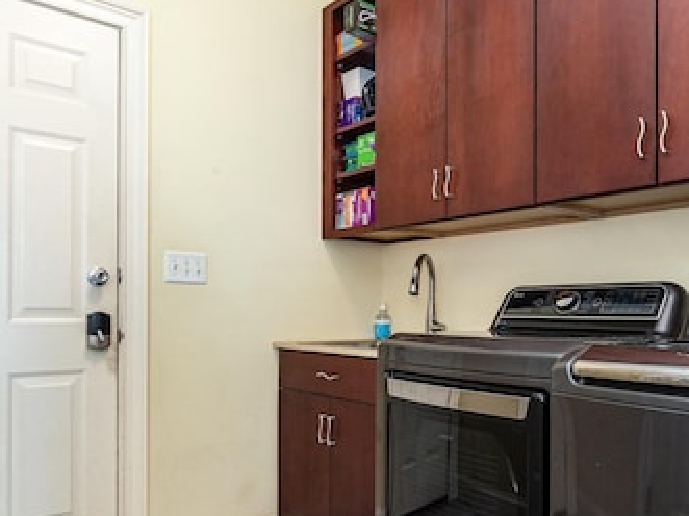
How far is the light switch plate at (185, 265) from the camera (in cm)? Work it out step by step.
Endpoints: (162, 267), (208, 267)
Actual size ≈ 17.6 cm
Size in pixels = 208 - 162 = 46 px
Focal length ≈ 590 px
Depth = focal length · actual size / size in pixels = 590 · 17.6 / 46 = 225.7 cm
